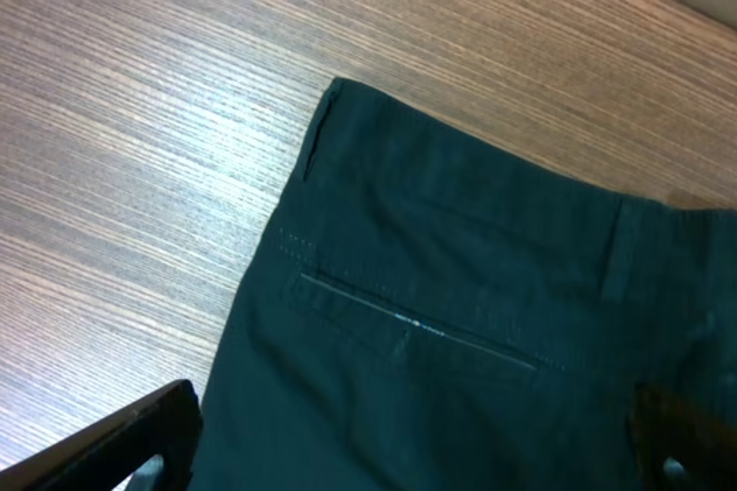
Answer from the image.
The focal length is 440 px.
### Am I, at my fingertips, closer than 0.1 metres to the back pocket at pixel [430, 340]?
[1] No
[2] Yes
1

